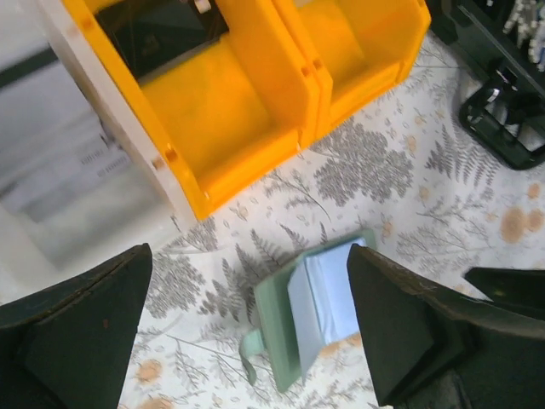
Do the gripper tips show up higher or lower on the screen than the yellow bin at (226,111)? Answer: lower
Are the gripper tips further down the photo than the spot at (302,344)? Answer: no
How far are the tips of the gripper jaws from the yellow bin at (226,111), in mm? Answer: 199
